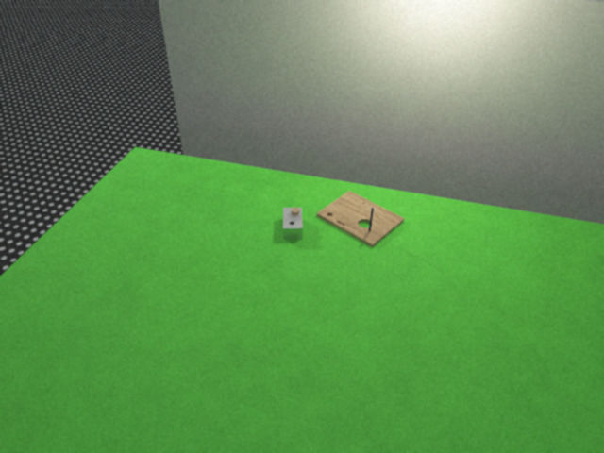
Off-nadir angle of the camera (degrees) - 50°
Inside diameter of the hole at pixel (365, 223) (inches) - 1.3 inches
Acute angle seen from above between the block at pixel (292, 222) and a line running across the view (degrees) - 89°
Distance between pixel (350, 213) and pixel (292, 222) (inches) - 6.1 inches
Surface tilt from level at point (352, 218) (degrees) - 0°
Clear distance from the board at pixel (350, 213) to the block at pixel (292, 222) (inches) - 1.5 inches
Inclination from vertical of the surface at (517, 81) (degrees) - 0°
